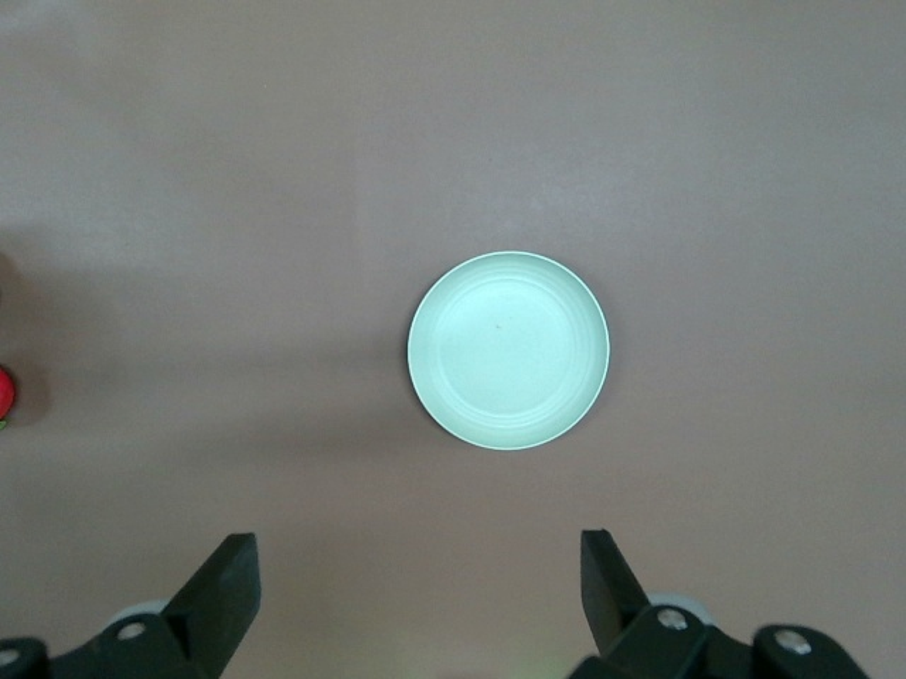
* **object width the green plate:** 222 mm
